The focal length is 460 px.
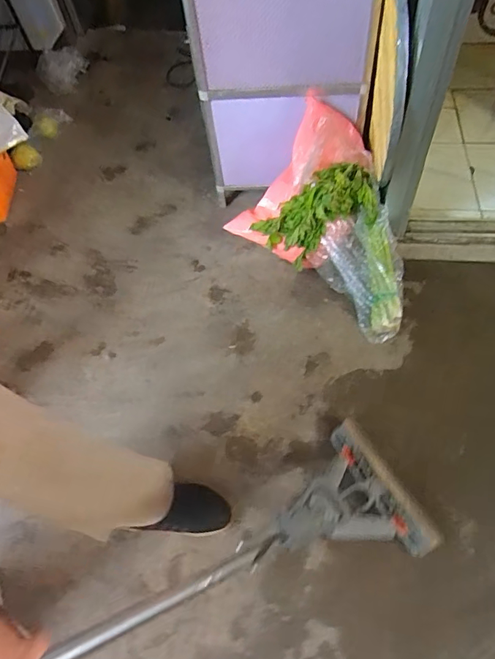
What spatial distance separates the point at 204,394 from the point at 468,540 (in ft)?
2.084

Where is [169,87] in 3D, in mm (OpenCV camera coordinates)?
(-302, -936, 1756)

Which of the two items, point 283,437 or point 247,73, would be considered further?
point 247,73

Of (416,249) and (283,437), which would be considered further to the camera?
(416,249)

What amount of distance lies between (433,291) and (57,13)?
6.128 feet

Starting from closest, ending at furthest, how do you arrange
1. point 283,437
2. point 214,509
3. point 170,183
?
point 214,509 → point 283,437 → point 170,183

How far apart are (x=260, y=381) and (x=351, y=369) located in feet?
0.752

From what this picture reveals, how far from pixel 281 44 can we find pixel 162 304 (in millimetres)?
762

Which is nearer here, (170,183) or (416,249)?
(416,249)

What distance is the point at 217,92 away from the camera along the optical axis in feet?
3.732

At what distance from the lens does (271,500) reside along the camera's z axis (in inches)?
38.78

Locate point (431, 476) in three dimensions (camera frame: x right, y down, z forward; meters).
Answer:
(0.398, 0.316, 1.001)

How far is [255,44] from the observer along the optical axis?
46.75 inches

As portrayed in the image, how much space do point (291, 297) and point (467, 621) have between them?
80.1 cm

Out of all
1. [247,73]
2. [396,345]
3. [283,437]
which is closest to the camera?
[283,437]

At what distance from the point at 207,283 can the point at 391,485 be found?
68.7 cm

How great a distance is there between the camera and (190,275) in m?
1.310

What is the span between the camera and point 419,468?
39.81 inches

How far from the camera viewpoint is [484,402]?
1080mm

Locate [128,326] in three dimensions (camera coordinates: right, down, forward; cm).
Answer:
(-31.6, -0.8, 124.1)

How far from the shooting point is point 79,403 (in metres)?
1.129

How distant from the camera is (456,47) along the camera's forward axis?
2.565ft

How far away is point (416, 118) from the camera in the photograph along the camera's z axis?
0.934m
